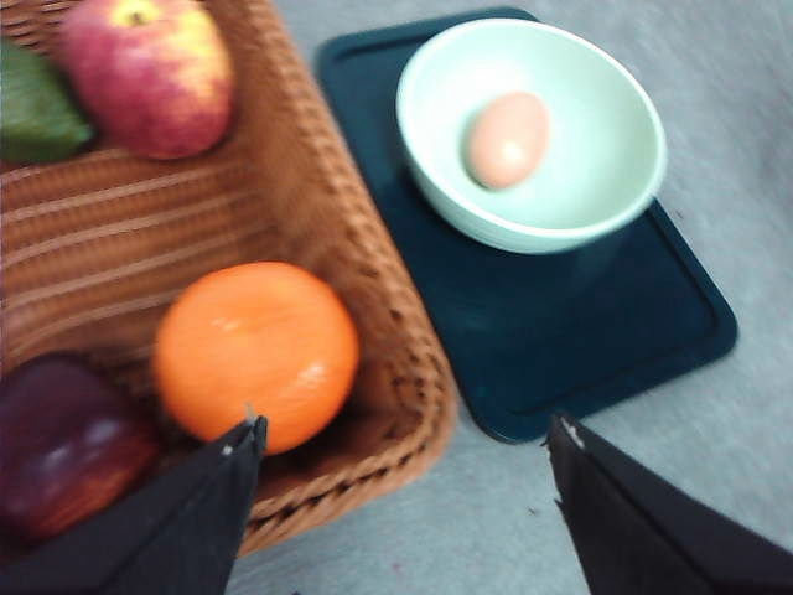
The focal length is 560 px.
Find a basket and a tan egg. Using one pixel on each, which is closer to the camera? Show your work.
Basket: pixel (311, 186), depth ≈ 26.4 cm
Tan egg: pixel (507, 139), depth ≈ 31.8 cm
Depths: 26.4 < 31.8
Answer: basket
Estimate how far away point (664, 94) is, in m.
0.400
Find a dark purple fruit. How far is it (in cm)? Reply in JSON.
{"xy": [62, 448], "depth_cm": 18.4}
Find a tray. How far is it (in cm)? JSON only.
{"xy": [582, 336], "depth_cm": 30.5}
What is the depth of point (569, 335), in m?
0.304
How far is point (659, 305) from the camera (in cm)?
32.0
